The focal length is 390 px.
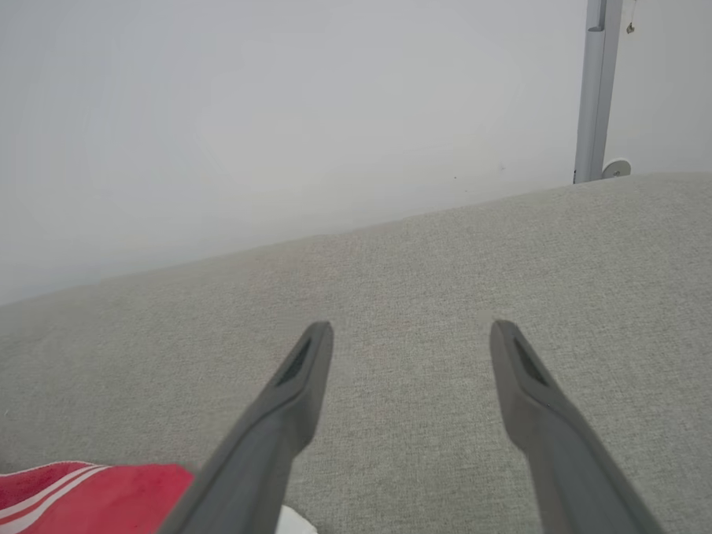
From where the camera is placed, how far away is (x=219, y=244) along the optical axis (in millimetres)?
612

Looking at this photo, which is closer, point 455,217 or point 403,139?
point 455,217

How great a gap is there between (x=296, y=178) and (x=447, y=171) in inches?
8.18

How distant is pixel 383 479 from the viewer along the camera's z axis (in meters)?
0.211

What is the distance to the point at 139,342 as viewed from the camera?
361 mm

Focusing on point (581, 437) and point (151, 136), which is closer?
point (581, 437)

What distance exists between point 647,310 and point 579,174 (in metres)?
0.399

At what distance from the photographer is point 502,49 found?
1.432 feet

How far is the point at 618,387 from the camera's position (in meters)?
0.208

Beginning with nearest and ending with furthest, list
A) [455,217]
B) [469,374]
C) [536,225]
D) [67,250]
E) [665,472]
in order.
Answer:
[665,472] → [469,374] → [536,225] → [455,217] → [67,250]

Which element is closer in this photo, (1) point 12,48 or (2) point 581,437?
(2) point 581,437

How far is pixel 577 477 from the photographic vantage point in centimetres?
6.0

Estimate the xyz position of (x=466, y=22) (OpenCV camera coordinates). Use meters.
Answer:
(0.125, -0.276, 0.423)

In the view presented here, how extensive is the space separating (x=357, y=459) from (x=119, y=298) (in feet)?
1.114

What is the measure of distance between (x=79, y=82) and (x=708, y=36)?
795mm

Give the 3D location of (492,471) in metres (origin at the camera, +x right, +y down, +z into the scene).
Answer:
(0.071, 0.107, 0.197)

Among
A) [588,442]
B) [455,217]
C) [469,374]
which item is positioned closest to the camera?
[588,442]

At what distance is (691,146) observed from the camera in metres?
0.552

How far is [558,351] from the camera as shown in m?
0.235

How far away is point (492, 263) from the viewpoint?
313 mm

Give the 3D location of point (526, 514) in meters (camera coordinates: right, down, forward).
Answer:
(0.082, 0.120, 0.179)

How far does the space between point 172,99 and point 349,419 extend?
43.4 centimetres

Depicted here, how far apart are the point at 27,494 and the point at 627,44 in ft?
2.424
